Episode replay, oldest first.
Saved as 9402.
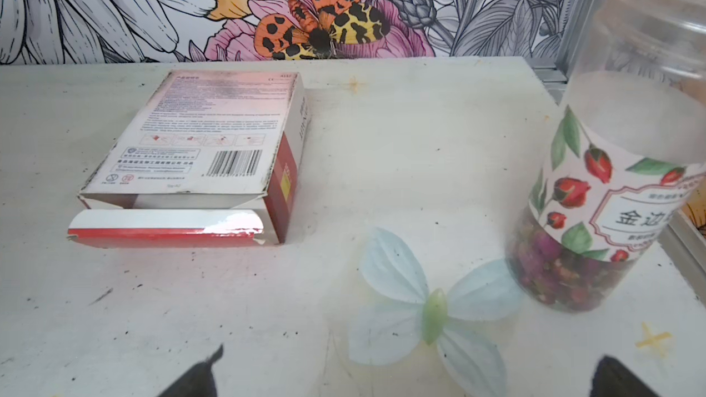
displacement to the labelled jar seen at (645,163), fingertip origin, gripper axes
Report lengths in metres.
That's 0.095m right, 0.023m up and 0.070m forward.
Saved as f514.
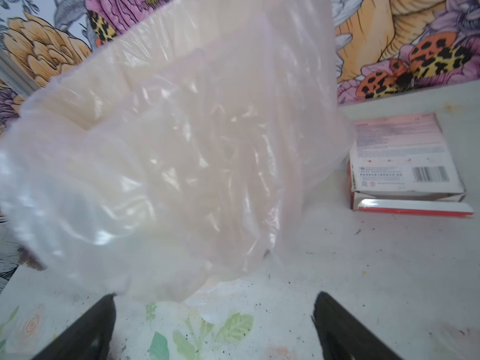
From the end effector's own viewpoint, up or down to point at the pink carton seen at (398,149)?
Head up to aim at the pink carton seen at (398,149).
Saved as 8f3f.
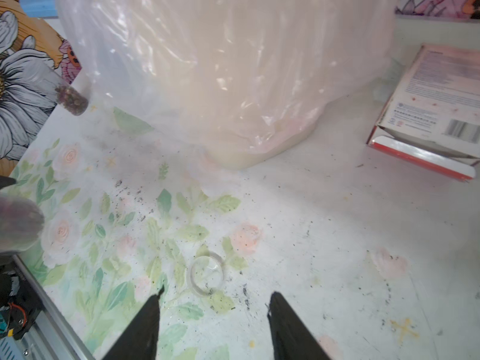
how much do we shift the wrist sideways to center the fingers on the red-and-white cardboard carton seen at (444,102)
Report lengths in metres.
Maybe 0.275m right.
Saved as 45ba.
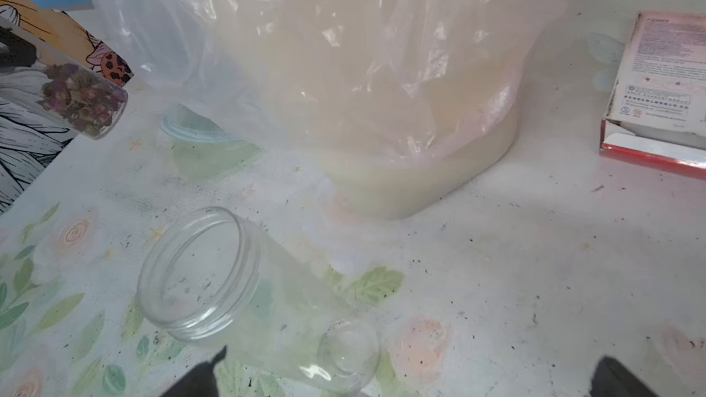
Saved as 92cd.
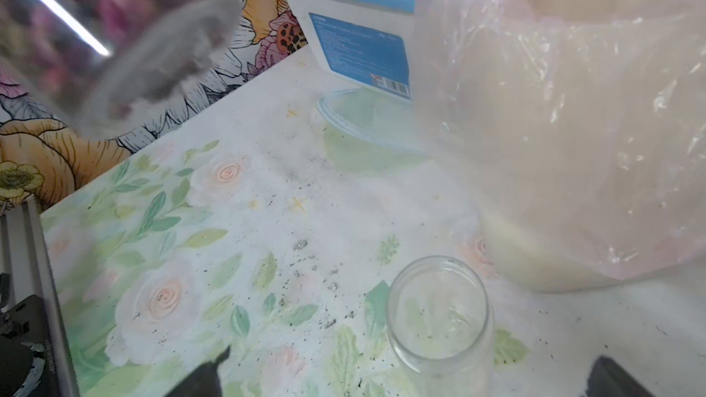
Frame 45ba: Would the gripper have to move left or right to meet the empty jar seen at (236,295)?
Left, judging by the image.
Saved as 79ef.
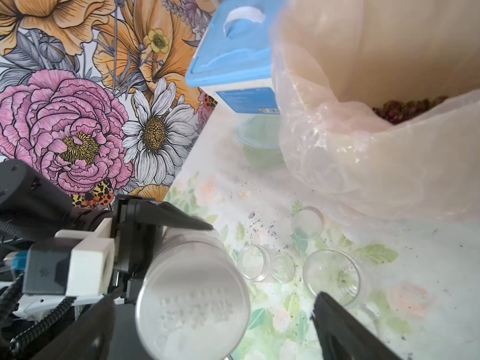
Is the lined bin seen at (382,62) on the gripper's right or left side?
For the lined bin seen at (382,62), it's right.
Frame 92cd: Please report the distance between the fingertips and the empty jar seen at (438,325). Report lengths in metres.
It's 0.087m.
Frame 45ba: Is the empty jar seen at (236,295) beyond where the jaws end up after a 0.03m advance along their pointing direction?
yes
